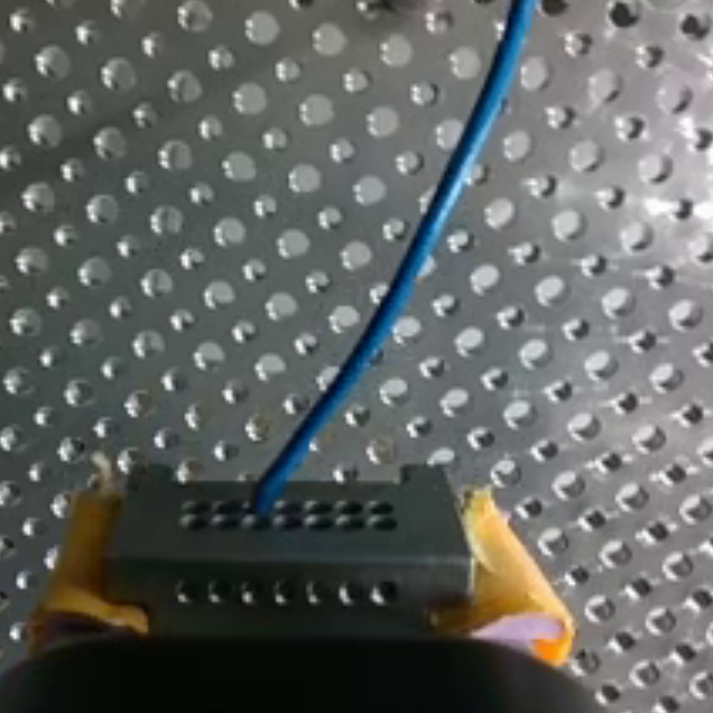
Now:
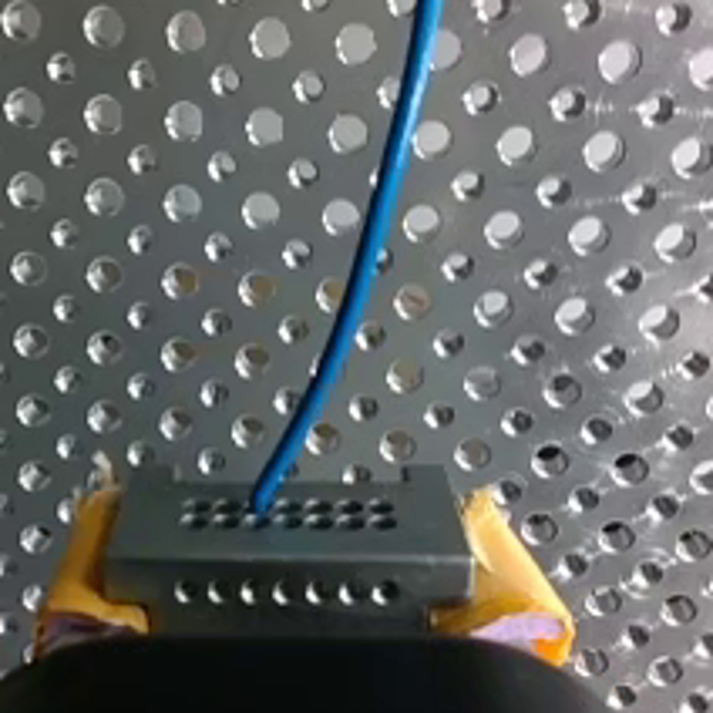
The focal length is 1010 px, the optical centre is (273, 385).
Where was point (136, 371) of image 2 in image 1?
hidden
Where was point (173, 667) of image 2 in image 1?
on the gripper
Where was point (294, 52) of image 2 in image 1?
[296, 322]
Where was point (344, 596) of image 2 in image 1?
moved
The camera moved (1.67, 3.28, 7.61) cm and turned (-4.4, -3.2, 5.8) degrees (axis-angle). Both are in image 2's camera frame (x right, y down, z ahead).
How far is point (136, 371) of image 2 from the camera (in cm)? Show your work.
Match in image 1: hidden, so can't triangulate
Estimated depth ≈ 27.0 cm
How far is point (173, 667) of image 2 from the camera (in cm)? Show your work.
Match in image 1: it moves with the camera, so can't triangulate
Estimated depth ≈ 7.8 cm
